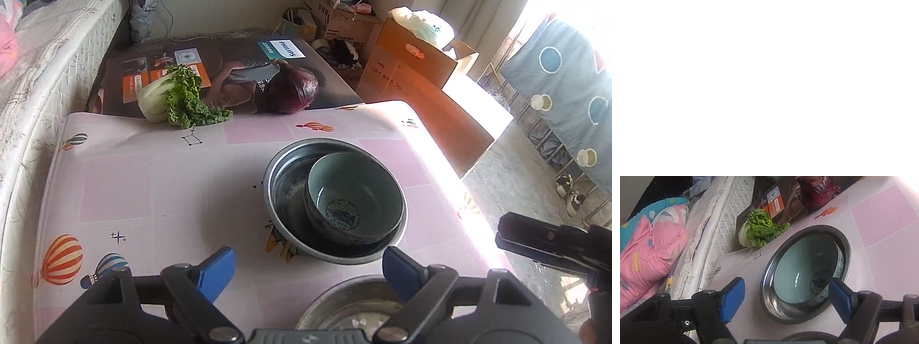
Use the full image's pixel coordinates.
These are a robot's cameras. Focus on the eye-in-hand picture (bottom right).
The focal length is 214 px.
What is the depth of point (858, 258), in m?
0.313
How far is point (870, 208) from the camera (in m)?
0.352
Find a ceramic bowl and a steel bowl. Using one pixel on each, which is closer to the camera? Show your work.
Ceramic bowl: at (805, 268), depth: about 34.1 cm
Steel bowl: at (847, 248), depth: about 28.3 cm
Comparison: 28.3 < 34.1
Closer to the camera: steel bowl
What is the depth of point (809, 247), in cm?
34.0
